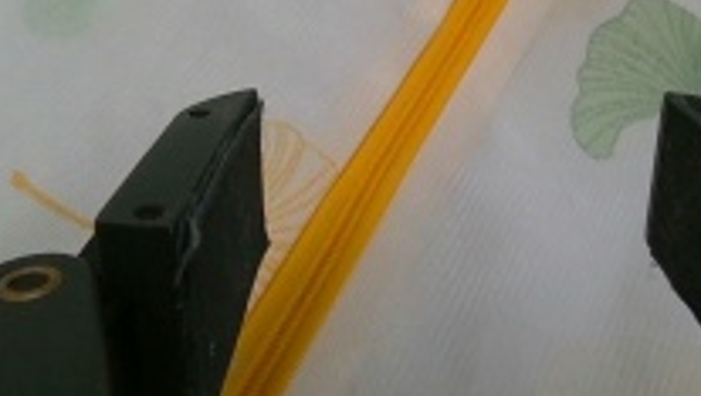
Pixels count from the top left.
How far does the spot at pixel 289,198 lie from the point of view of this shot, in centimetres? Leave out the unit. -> 14.6
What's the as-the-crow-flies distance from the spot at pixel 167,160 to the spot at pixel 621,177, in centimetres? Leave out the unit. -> 11.3
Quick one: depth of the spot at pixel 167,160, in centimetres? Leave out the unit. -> 8.2
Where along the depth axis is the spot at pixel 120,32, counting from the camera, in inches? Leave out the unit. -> 6.2
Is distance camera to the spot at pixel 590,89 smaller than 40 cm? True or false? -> true
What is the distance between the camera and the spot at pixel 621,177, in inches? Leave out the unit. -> 6.4
